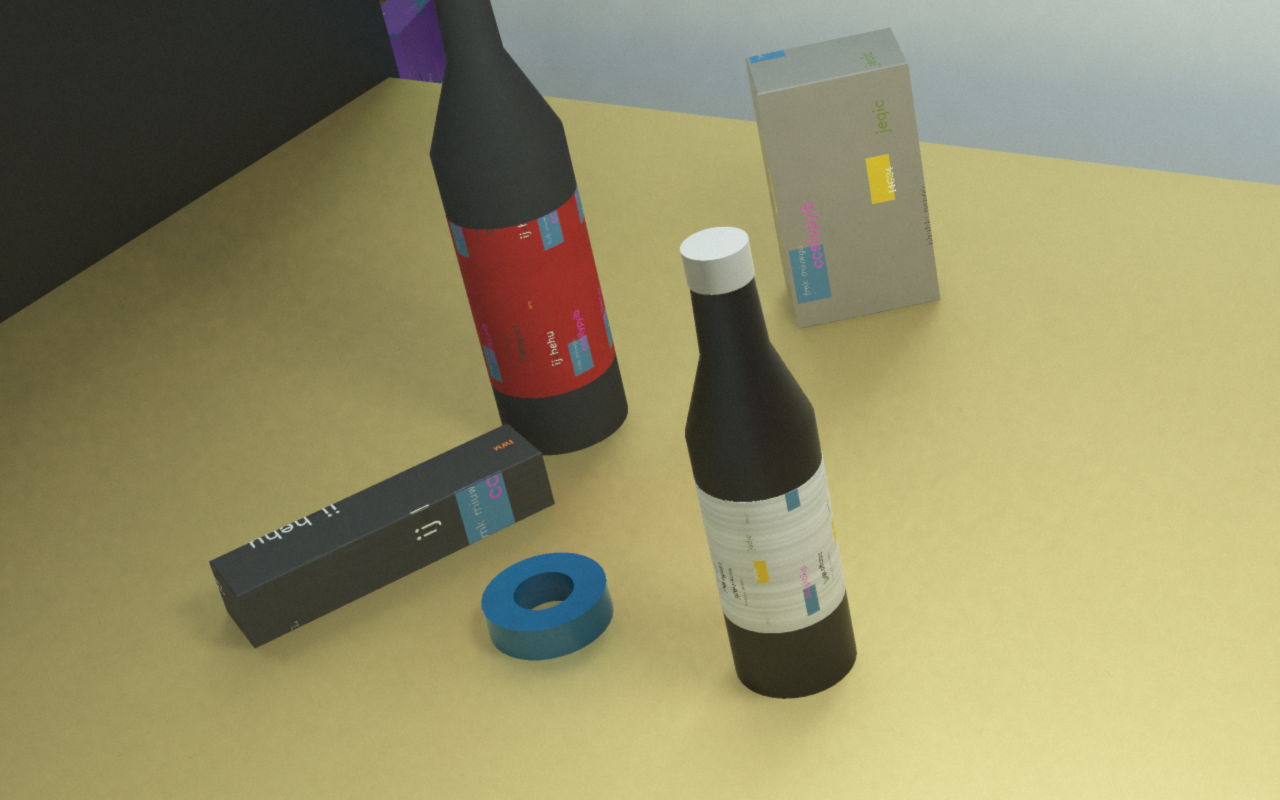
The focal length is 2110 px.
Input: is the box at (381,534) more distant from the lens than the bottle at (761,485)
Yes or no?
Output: Yes.
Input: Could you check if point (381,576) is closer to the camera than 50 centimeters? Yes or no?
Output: No.
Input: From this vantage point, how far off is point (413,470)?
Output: 117.8 centimeters.
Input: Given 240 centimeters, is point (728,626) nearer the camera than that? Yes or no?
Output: Yes.
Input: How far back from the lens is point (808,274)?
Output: 128.2 centimeters.
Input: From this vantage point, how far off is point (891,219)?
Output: 126.7 centimeters.
